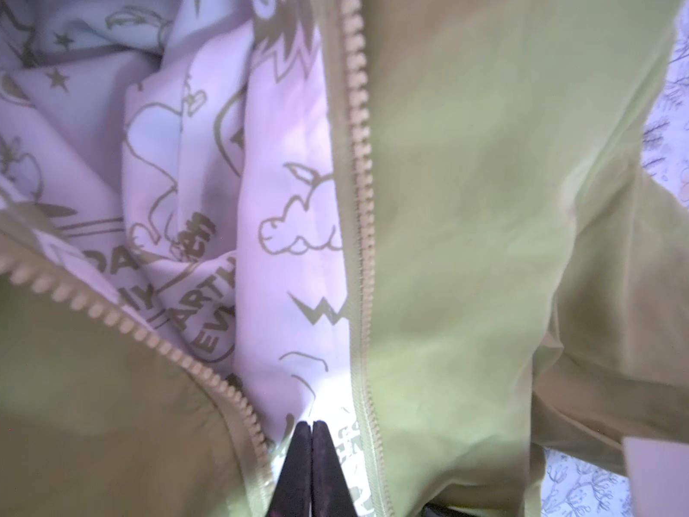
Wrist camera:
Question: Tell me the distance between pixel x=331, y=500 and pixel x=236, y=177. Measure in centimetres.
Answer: My estimate is 8.6 cm.

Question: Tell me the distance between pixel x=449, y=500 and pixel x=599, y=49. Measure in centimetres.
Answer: My estimate is 18.9 cm.

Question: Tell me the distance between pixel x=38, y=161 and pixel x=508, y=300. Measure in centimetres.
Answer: My estimate is 15.3 cm.

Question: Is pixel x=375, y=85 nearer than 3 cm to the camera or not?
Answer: No

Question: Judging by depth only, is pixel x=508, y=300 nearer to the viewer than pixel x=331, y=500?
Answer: No

